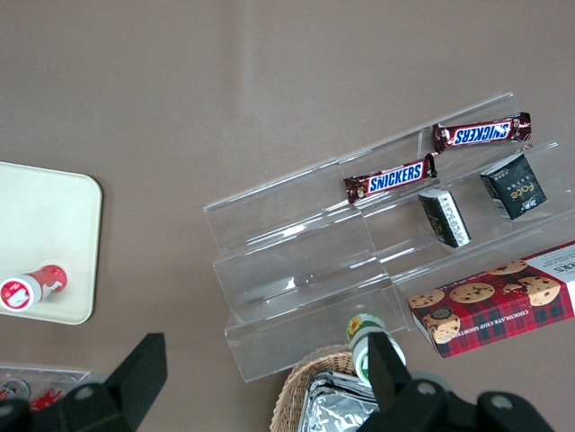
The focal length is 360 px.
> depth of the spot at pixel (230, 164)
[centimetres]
About 56.8 centimetres from the camera.
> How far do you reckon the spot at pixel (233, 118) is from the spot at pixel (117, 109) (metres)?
They're about 0.180 metres apart.
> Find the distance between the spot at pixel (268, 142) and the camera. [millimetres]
The camera is 564 millimetres from the spot at pixel (268, 142).
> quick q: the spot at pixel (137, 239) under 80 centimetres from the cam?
yes
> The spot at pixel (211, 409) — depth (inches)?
Maybe 24.3 inches.
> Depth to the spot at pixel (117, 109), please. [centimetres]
The camera is 55.9 centimetres from the spot at pixel (117, 109).
